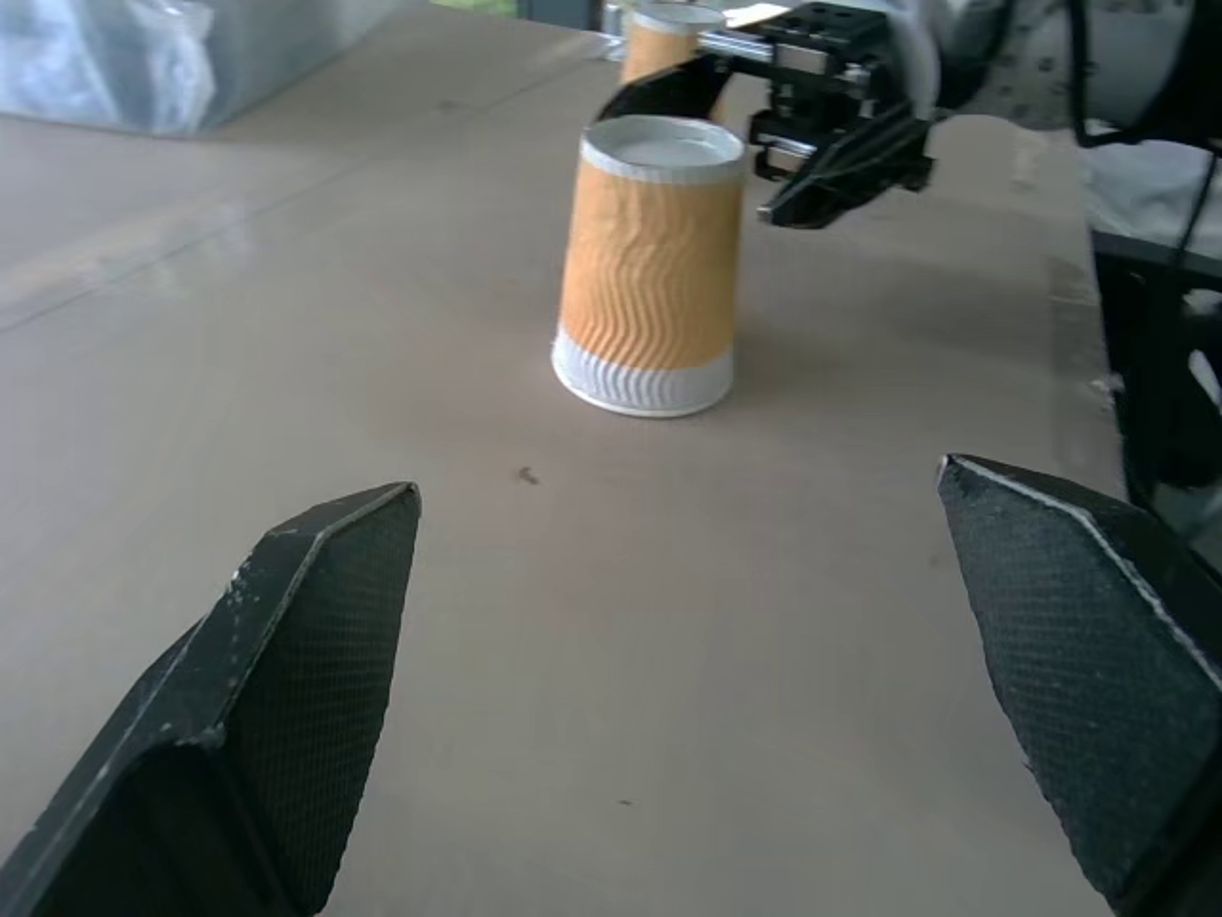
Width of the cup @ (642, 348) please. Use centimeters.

5.9 cm.

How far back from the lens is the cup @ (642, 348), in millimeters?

261 mm.

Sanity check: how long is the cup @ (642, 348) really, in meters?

0.102 m.

